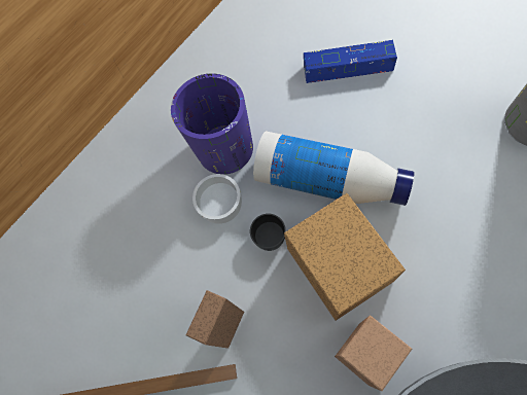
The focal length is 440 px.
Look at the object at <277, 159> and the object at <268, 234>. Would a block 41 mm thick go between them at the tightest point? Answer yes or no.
No

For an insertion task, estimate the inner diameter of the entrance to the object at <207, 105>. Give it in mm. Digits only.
53

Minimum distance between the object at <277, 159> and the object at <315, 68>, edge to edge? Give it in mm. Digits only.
75

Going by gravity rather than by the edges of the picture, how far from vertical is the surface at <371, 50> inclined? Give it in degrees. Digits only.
90

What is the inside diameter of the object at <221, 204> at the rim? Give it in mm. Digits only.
38

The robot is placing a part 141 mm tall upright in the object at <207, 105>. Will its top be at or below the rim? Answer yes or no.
No

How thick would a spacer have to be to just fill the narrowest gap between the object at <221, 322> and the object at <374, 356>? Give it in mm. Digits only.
82

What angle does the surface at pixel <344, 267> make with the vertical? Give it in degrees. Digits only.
90

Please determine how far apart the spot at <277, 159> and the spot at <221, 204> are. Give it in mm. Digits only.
71

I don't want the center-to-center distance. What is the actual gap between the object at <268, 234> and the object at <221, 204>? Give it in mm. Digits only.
20

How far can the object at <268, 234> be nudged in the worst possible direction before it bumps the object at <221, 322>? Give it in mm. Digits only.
53

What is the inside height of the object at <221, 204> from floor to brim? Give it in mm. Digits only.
14

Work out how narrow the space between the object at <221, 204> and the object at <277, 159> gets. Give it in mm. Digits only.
16

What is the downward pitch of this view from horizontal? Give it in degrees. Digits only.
69

